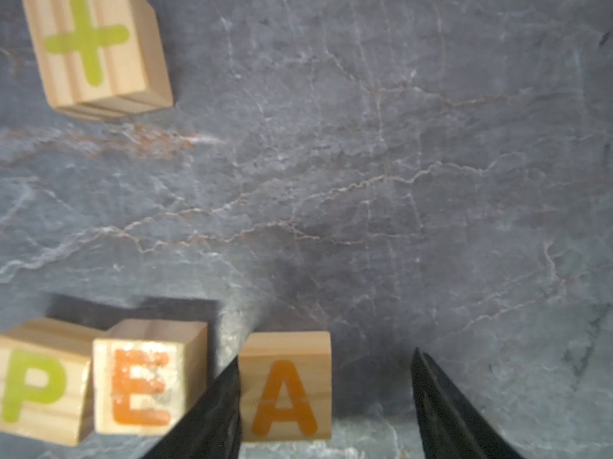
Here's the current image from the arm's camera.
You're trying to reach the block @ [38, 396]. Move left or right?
left
